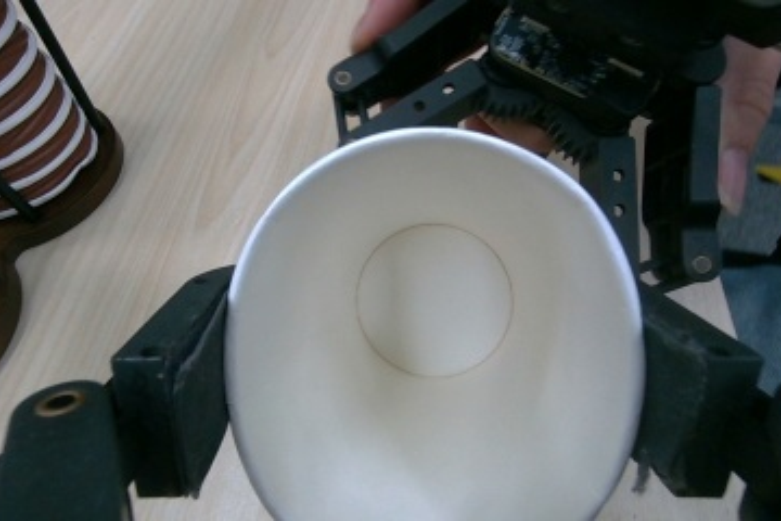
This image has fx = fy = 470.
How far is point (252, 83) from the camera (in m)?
0.307
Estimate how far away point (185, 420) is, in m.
0.068
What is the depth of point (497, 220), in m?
0.094
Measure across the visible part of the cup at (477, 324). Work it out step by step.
True size: about 6.8 cm
Edges: (228, 324), (641, 324)
Size in pixels = 641 - 228 = 413 px
